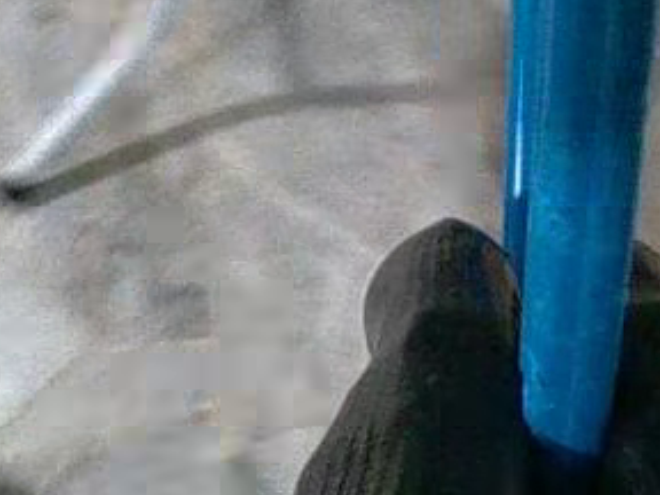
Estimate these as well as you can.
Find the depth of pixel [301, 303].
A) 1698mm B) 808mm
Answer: B
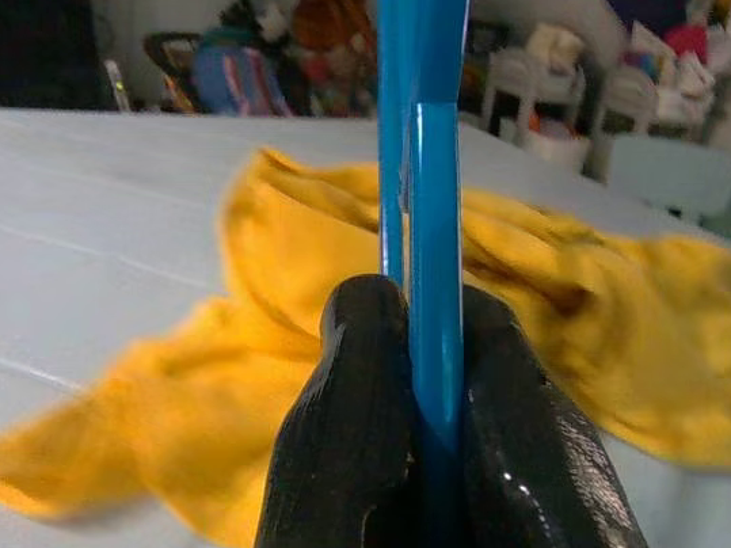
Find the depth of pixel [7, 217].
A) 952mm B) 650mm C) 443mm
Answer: C
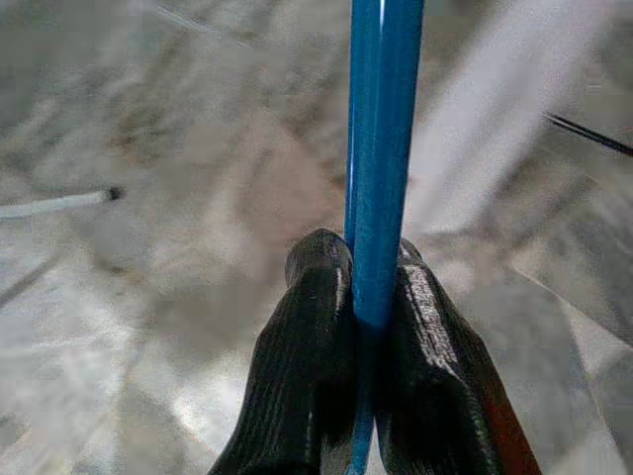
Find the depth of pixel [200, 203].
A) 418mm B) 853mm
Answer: B
